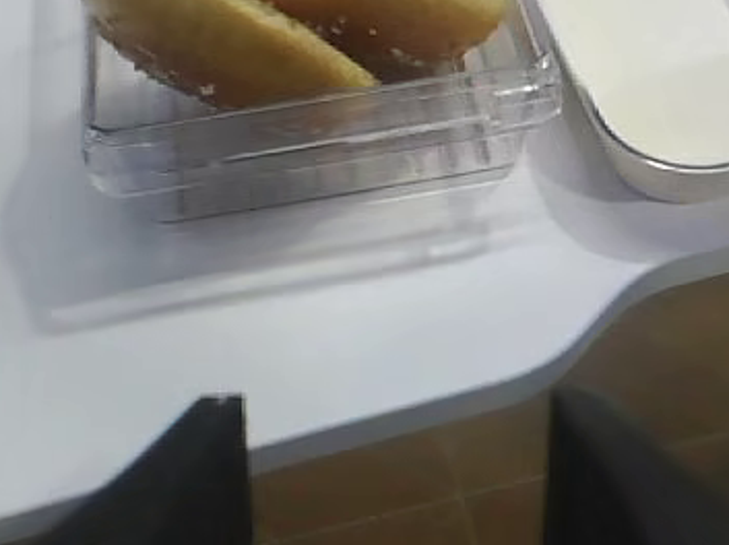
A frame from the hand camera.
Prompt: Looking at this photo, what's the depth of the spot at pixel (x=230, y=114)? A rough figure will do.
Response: roughly 28cm

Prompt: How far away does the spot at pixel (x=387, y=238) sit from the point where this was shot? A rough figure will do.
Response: roughly 32cm

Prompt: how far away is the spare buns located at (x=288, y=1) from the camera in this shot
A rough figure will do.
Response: roughly 29cm

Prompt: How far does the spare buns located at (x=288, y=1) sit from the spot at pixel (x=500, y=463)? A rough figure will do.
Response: roughly 89cm

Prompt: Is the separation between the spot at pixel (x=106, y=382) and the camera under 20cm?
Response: no

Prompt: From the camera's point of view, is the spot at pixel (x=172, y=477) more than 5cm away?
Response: yes

